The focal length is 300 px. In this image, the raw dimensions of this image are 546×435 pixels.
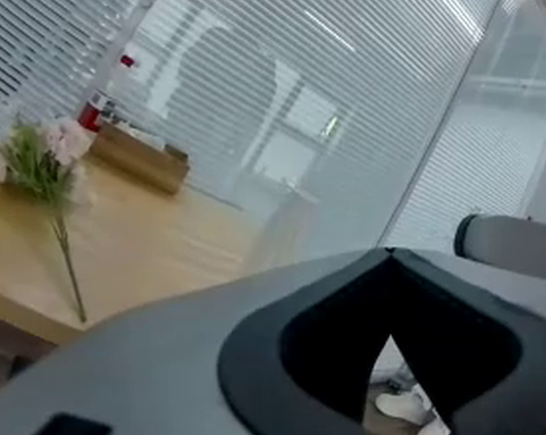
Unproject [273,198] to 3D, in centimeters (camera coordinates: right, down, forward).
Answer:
(0.2, -5.9, 101.1)

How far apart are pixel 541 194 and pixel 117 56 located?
227.2 cm

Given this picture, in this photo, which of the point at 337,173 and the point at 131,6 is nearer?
the point at 131,6

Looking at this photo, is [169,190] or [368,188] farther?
[368,188]

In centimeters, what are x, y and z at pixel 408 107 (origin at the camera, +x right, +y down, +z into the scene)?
(48.7, -39.0, 97.3)

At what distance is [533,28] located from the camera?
919 millimetres

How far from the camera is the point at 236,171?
94.0 centimetres

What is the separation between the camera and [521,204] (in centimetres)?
141.6

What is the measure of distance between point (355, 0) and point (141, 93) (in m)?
0.70

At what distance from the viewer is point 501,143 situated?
3.841ft

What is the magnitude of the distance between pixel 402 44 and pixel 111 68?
90.2cm

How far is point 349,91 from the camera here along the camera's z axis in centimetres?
90.0

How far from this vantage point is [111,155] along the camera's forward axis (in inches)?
27.52

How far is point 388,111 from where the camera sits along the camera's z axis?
961 mm

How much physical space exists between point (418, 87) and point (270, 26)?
60.0 centimetres

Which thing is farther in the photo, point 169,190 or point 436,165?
point 436,165

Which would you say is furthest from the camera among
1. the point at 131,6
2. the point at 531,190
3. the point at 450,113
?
the point at 531,190

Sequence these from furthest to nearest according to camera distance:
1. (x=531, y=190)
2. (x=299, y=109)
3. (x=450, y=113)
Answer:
(x=531, y=190) → (x=450, y=113) → (x=299, y=109)

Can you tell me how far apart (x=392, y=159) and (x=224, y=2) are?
785 millimetres

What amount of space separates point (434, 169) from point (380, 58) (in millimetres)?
536

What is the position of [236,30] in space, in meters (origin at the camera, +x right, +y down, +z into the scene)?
(-0.133, -0.495, 0.748)

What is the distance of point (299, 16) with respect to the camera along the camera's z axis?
0.76 meters

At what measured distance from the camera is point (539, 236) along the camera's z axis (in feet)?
0.30
